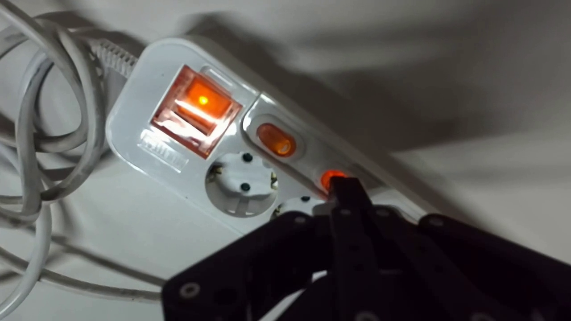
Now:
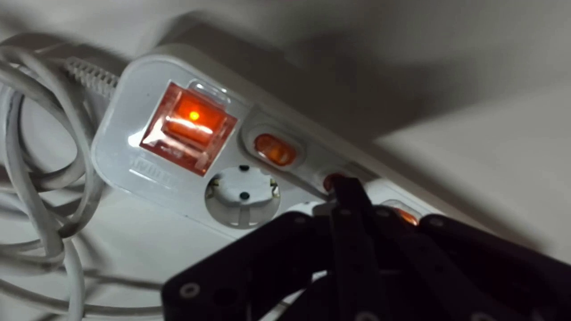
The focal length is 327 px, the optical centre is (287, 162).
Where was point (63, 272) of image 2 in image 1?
[32, 232]
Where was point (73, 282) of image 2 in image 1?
[38, 244]
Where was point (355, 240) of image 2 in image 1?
on the gripper
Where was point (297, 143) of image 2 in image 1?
moved
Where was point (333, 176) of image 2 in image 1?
moved
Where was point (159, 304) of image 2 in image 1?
on the gripper
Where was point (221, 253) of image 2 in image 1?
on the gripper
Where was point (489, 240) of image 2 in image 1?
on the gripper
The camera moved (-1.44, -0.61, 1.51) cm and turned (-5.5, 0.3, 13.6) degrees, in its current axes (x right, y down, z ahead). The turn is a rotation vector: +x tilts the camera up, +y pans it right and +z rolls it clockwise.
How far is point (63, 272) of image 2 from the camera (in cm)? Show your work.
Match in image 1: (32, 232)
Lens distortion: small
Without the rotation = (32, 232) rotated by (5.5, -0.3, -13.6) degrees = (55, 257)
Parallax in y = 257 - 272 = -15 px
Pixels from centre = 257 - 162 = 95 px
Depth = (focal length * move down - pixels from centre * move ahead) / parallax = (327 * (-0.61) - 95 * 1.51) / (-15) = (-199.47 - 143.45) / (-15) = -342.92 / (-15) = 22.9 cm
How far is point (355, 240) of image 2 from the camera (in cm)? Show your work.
Match in image 1: it moves with the camera, so can't triangulate
Estimated depth ~ 10.1 cm
